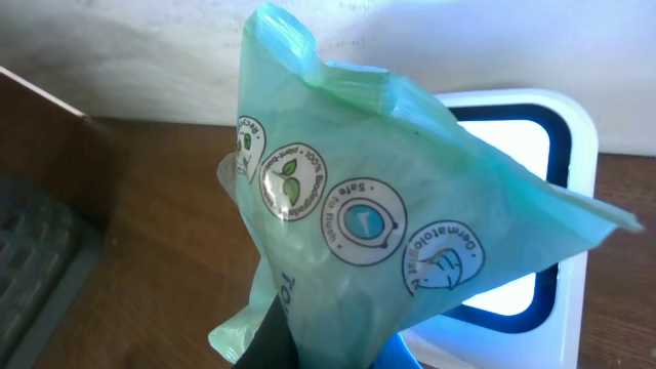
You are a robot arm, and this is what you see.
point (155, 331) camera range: 0.302m
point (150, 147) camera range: 0.478m
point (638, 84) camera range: 0.148m
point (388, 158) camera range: 0.068m
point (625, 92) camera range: 0.154m
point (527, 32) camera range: 0.147m
